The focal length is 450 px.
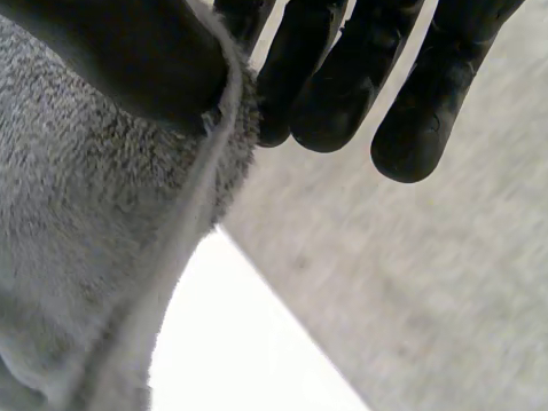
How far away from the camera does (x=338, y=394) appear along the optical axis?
27.12 inches

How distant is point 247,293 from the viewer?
0.714 m

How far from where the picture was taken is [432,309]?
2.193 ft

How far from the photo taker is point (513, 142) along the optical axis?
1.992ft

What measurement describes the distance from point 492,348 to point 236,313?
36.0 centimetres

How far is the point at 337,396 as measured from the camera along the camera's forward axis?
681 millimetres

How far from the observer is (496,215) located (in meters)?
0.623

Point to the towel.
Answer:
[29, 210]

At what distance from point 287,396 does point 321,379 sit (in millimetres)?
98

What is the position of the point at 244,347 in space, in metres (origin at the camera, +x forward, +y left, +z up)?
(0.620, 0.040, -0.192)

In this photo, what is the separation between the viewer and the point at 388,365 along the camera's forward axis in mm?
702

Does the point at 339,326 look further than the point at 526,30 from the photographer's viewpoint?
Yes

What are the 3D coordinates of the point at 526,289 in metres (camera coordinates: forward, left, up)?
(0.615, -0.339, -0.112)

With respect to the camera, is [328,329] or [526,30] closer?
[526,30]

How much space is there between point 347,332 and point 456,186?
0.922ft

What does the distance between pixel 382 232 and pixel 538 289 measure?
0.708 ft

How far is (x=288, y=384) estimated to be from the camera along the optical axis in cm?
62.5
